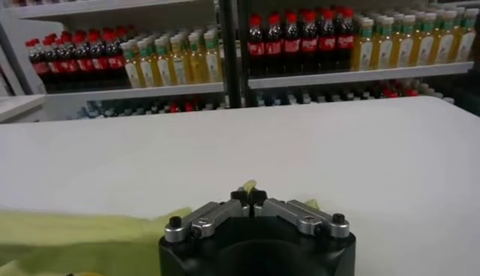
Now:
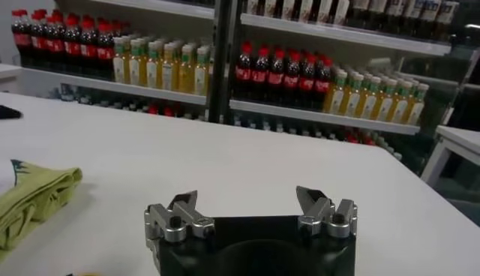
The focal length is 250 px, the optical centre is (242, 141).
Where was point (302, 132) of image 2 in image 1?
[332, 97]
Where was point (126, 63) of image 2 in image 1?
[138, 67]
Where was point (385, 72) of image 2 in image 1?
[418, 7]
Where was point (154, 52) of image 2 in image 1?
[161, 48]
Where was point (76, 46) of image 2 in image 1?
[88, 62]
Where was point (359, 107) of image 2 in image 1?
[393, 55]
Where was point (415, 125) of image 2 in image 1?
[466, 61]
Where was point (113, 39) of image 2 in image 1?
[120, 45]
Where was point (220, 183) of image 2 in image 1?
[251, 174]
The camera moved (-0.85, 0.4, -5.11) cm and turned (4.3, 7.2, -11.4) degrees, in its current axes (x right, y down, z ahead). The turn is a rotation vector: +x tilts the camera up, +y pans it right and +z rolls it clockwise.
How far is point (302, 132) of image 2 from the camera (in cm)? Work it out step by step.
Match in image 1: (332, 97)
Lens distortion: small
Corrected for the turn = (332, 97) rotated by (-4.3, -7.2, 11.4) degrees = (302, 132)
Shift in x = 302 - 302 = 0 px, too small to triangulate
Estimated depth ≈ 131.0 cm
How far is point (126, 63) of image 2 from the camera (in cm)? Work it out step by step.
Match in image 1: (138, 67)
Lens distortion: small
Corrected for the turn = (138, 67) rotated by (-4.3, -7.2, 11.4) degrees = (118, 60)
Shift in x = 118 - 126 = -8 px, too small to triangulate
Estimated depth ≈ 108.7 cm
